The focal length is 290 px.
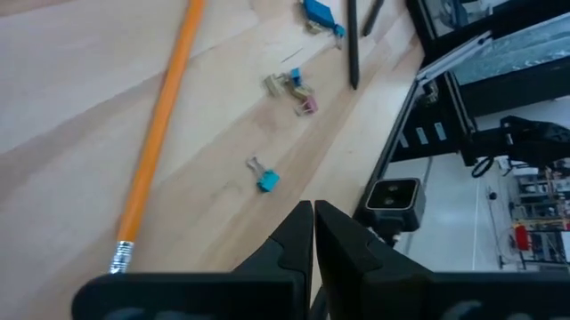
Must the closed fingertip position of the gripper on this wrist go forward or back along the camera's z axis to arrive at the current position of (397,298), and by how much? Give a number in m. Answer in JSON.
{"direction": "back", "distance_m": 0.067}

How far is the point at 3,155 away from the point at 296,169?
16.5cm

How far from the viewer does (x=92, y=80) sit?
13.2 centimetres

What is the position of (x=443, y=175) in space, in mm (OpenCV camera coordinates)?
(1764, 146, 3234)

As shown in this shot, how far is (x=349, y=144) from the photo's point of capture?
0.293 m

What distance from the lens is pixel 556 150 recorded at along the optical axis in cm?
54.0

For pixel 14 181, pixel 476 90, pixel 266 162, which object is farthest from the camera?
pixel 476 90

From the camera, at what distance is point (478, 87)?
3.231 metres

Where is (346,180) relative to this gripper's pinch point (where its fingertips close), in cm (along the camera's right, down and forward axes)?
(4.7, -0.1, 16.9)

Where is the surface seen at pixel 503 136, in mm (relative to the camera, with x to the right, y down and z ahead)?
(450, -55, 594)

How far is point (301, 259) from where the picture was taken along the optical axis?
2.49 inches

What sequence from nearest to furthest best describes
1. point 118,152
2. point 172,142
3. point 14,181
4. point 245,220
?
point 14,181 → point 118,152 → point 172,142 → point 245,220

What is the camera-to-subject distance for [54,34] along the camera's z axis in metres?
0.125

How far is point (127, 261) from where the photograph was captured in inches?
5.11

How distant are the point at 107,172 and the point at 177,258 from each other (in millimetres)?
55

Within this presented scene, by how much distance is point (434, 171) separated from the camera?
120.62 inches

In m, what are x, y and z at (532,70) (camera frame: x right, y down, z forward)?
(2.544, -0.959, 2.966)

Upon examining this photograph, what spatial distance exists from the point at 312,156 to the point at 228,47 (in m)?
0.107

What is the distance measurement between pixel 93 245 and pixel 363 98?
0.294 meters

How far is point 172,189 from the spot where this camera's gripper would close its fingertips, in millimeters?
83

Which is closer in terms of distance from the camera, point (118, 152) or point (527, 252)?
point (118, 152)

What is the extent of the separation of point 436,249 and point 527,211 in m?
3.031

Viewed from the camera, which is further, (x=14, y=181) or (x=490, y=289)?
(x=14, y=181)

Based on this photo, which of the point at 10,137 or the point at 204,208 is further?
the point at 204,208

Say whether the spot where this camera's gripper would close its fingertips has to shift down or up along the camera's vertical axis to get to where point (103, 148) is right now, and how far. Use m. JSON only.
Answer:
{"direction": "up", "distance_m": 0.025}

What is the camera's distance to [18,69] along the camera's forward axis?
11.4 centimetres

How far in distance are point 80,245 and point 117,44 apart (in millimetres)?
97
